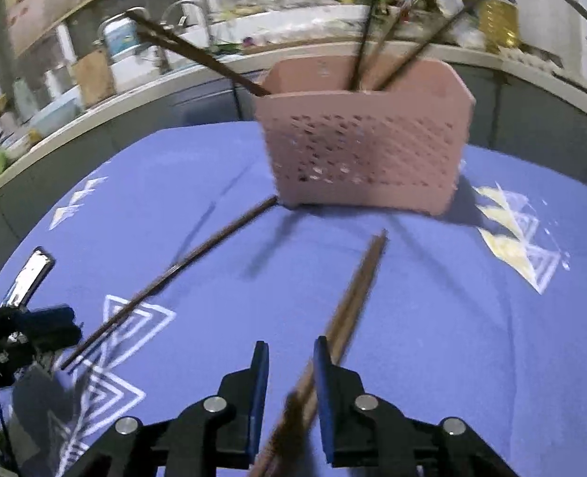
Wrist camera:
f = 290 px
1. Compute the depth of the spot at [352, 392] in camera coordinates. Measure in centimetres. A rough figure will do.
Somewhere near 8 cm.
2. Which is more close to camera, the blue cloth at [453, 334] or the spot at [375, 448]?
The spot at [375, 448], by the look of it.
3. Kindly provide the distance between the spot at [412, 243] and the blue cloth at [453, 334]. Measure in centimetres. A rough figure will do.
It's about 8 cm.
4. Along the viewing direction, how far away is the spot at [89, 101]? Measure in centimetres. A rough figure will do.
Roughly 99 cm from the viewpoint.
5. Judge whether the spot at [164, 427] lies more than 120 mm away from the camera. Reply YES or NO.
NO.
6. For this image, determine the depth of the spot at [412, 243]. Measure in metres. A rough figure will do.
Maybe 0.21 m.
